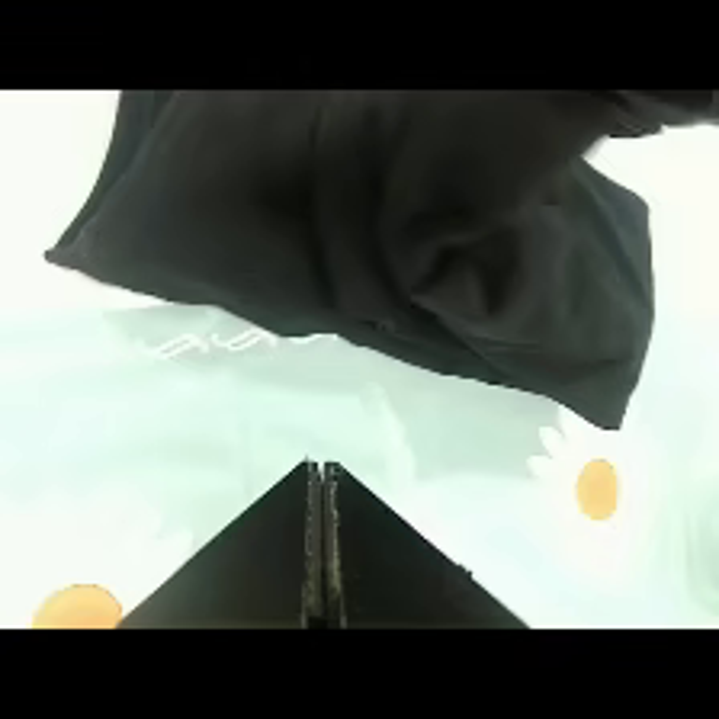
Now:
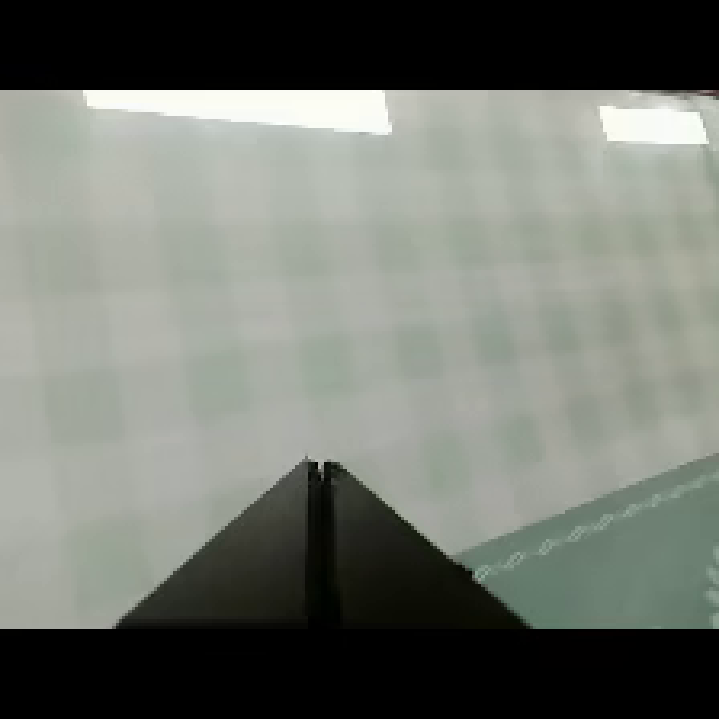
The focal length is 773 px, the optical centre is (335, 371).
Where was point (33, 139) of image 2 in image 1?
out of view
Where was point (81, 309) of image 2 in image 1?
out of view
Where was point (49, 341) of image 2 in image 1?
out of view
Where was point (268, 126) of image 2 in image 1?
out of view
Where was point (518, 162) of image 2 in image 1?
out of view
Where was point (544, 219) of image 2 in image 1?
out of view
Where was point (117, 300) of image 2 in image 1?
out of view
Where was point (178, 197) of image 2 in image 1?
out of view
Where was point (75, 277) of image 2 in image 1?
out of view
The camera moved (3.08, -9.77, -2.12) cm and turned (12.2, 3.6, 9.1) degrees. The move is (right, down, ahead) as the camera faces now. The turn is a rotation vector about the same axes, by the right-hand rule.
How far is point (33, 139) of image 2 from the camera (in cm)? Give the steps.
Same point in image 1: out of view, so can't triangulate
Depth: about 41.7 cm
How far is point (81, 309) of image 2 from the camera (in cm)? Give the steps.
Same point in image 1: out of view, so can't triangulate
Depth: about 41.1 cm
